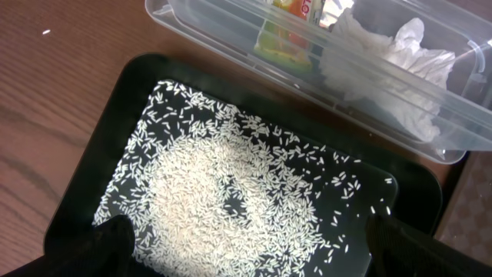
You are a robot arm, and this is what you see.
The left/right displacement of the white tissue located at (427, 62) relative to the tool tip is fifteen centimetres to the right.
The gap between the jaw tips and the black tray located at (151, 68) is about eighteen centimetres.
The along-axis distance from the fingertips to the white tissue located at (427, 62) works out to fourteen centimetres.
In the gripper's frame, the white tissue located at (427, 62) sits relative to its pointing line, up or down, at four centimetres up.
